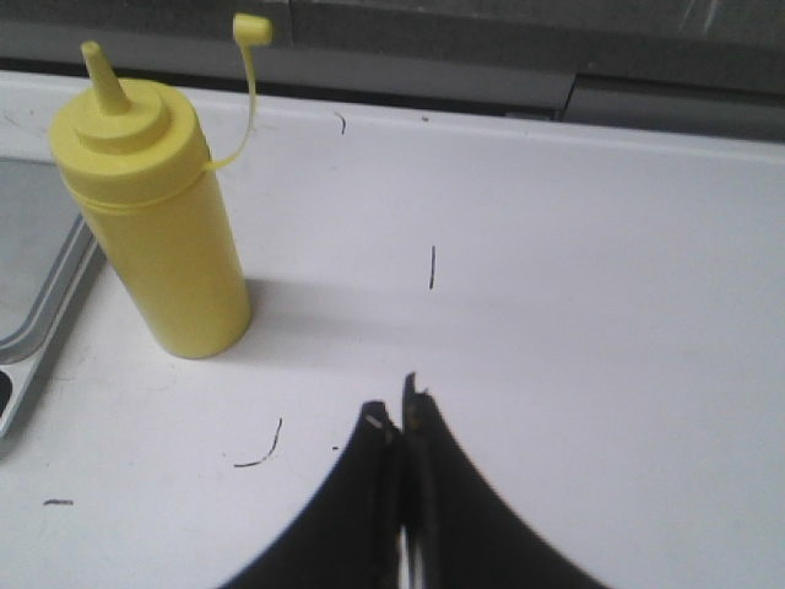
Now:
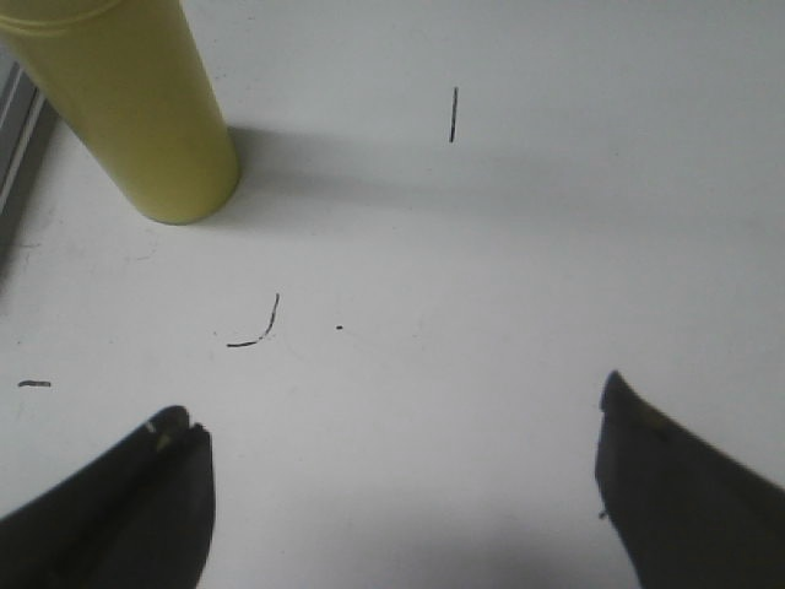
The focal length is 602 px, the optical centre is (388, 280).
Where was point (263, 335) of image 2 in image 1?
[266, 456]
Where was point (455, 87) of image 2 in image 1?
[433, 246]
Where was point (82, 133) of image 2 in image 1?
[129, 284]
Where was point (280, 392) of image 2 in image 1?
[279, 509]
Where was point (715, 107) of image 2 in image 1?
[650, 260]
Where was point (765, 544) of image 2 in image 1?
on the gripper
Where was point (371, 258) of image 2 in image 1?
[362, 387]
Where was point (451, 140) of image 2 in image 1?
[431, 287]
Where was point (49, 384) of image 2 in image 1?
[72, 503]
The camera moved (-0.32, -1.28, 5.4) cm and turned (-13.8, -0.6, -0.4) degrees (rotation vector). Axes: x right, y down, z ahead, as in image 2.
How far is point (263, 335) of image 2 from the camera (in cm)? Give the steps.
Match in image 1: (266, 456)
Lens distortion: small
Without the rotation = (266, 456) rotated by (13.8, 0.6, 0.4) degrees = (277, 305)
Shift in y = 305 - 335 = -30 px
Pixels from centre = 305 - 280 = 25 px
Depth = (focal length * move down - pixels from centre * move ahead) / shift = (602 * (-1.28) - 25 * 5.4) / (-30) = (-770.56 - 135) / (-30) = -905.56 / (-30) = 30.2 cm
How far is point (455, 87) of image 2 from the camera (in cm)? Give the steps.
Match in image 1: (433, 246)
Lens distortion: small
Without the rotation = (433, 246) rotated by (13.8, 0.6, 0.4) degrees = (442, 96)
Shift in x = 442 - 455 = -13 px
Pixels from centre = 442 - 388 = 54 px
Depth = (focal length * move right - pixels from centre * move ahead) / shift = (602 * (-0.32) - 54 * 5.4) / (-13) = (-192.64 - 291.6) / (-13) = -484.24 / (-13) = 37.2 cm
